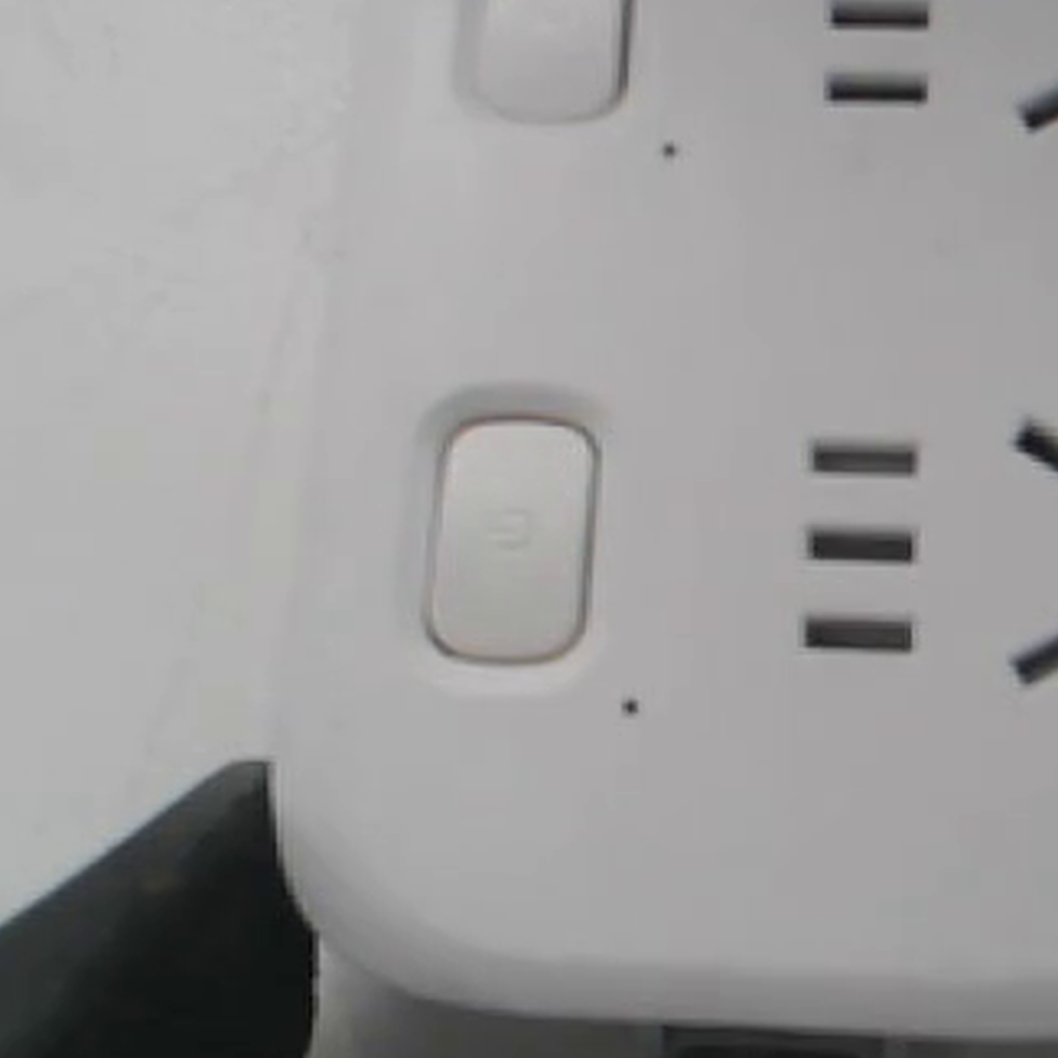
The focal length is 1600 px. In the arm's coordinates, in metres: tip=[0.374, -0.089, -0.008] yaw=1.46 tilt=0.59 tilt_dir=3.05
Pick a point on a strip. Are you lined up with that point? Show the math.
Strip: at (773, 782)
Spot straight below the gripper: (788, 937)
Gap right in the picture ≈ -0.001 m
Gap up in the picture ≈ 0.009 m
Picture right, in the arm's axes = (cos(yaw), sin(yaw)) = (cos(1.46), sin(1.46)) = (0.111, 0.994)
Picture up, in the arm's axes = (-sin(yaw), cos(yaw)) = (-0.994, 0.111)
Move = gap right × picture right + gap up × picture up = -0.001 × (0.111, 0.994) + 0.009 × (-0.994, 0.111) = (-0.009, 0.000) m
New position = tip + move = (0.374, -0.089) + (-0.009, 0.000) = (0.365, -0.089) m
Length of the move = √((-0.009)² + 0.000²) = 0.009 m
Lined up (within 0.02 m)? 0.009 < 0.02, so yes
